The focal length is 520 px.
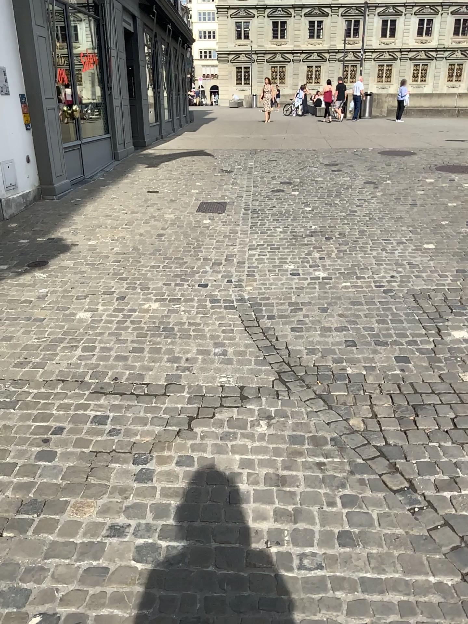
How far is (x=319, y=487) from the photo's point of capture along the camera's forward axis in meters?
2.19

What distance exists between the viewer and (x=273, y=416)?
2660 mm

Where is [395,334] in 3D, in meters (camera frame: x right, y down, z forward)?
(1.08, 0.19, 3.46)

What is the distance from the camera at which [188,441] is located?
246cm

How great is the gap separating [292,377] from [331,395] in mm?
264

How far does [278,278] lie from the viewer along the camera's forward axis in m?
4.45

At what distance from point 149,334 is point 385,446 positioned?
173 centimetres

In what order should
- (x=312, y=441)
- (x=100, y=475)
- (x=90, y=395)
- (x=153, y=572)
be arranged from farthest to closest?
(x=90, y=395) > (x=312, y=441) > (x=100, y=475) > (x=153, y=572)

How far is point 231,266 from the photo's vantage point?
472cm

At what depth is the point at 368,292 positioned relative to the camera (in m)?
4.12

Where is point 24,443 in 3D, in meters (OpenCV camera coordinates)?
(-0.96, 0.64, 2.39)

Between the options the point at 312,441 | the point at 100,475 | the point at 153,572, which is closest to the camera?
the point at 153,572

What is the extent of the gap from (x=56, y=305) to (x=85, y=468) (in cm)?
195

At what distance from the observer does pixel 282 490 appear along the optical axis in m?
2.18

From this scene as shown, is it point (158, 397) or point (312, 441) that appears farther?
point (158, 397)

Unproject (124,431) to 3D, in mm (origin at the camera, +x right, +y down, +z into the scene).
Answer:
(-528, 613, 2518)

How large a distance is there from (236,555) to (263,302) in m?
2.32

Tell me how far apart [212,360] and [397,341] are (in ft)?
3.99

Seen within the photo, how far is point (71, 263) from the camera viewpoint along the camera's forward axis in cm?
477

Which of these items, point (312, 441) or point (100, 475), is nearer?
point (100, 475)

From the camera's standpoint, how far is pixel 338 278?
4434 mm

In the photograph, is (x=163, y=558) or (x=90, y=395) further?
(x=90, y=395)

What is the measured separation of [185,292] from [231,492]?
2.22 m
